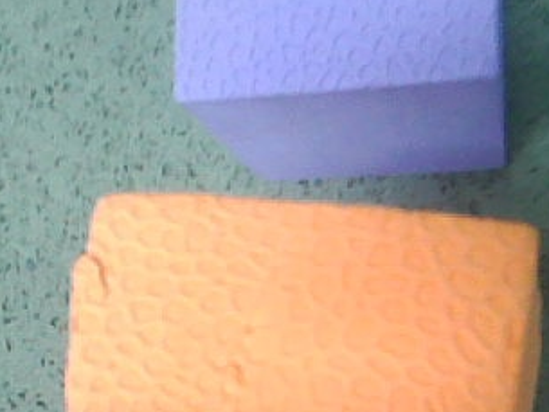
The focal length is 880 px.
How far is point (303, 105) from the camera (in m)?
0.167
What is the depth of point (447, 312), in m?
0.102
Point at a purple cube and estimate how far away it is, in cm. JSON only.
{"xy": [339, 31], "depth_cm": 16.0}
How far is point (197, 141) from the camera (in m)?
0.232
